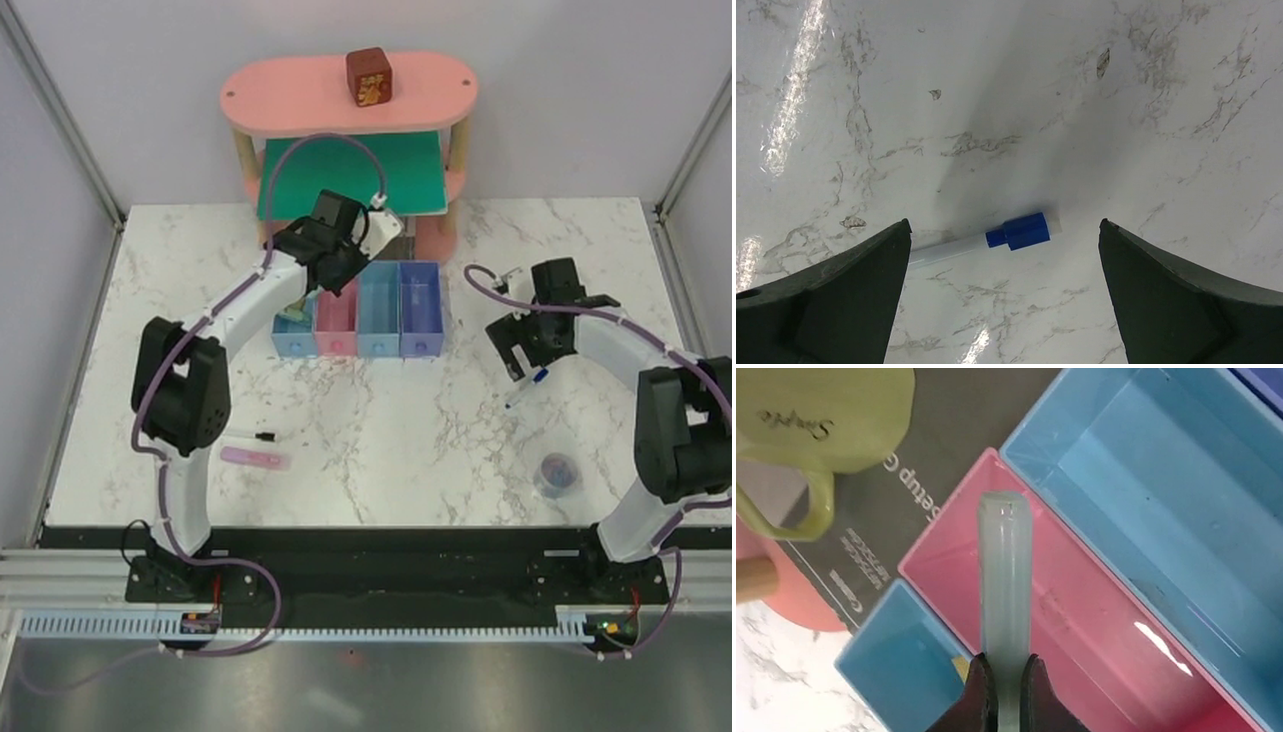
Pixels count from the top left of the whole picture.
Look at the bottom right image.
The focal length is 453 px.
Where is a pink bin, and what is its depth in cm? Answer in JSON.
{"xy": [1102, 661], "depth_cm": 26.2}
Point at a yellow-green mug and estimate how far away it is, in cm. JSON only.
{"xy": [815, 401], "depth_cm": 17.9}
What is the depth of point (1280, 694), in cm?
20.6
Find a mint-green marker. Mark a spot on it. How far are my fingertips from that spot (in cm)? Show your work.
Where the fingertips would meet: at (1013, 666), depth ≈ 14.9 cm
Mint-green marker: at (1007, 569), depth ≈ 11.3 cm
Forward = object depth - fingertip depth = 11.3 - 14.9 = -3.6 cm
Right of the fingertips ≈ -0.1 cm
Down from the fingertips ≈ -2.9 cm
Straight-line distance = √(forward² + right² + down²) = √((-3.6)² + (-0.1)² + (-2.9)²) = 4.6 cm
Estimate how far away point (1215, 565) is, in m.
0.223
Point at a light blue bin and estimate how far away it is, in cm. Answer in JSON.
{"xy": [900, 668], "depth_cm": 27.1}
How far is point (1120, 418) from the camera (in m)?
0.223
